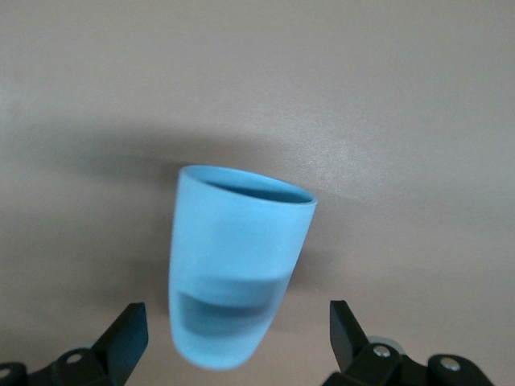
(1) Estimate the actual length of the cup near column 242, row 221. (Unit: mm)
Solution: I'd say 113 mm.
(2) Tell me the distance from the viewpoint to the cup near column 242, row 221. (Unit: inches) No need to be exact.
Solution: I'd estimate 6 in.
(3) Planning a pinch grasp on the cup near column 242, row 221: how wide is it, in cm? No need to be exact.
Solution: 7 cm wide.
